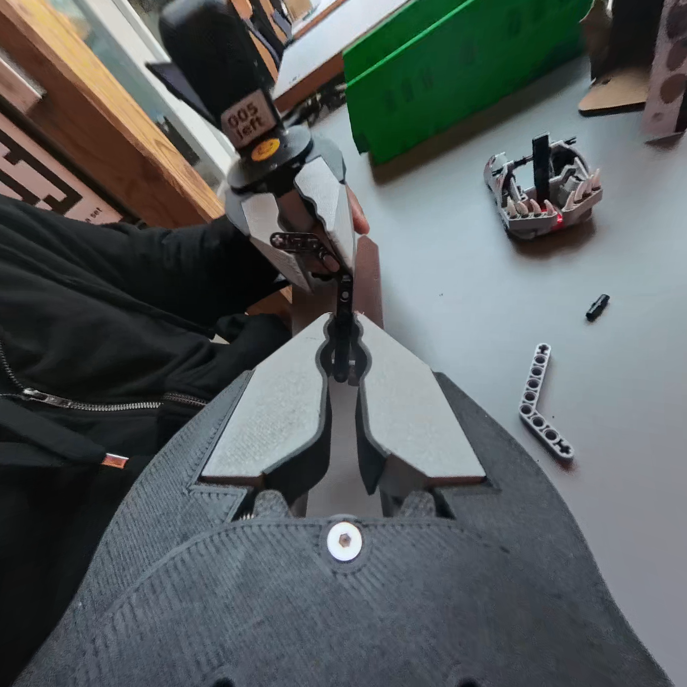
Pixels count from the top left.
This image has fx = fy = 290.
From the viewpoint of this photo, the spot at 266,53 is 349.8 centimeters away.
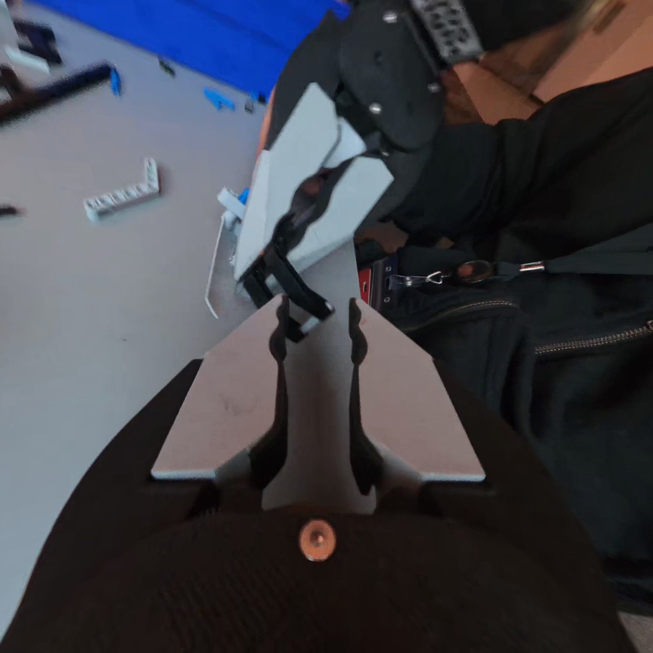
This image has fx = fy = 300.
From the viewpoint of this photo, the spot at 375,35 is 15.3 centimeters away.
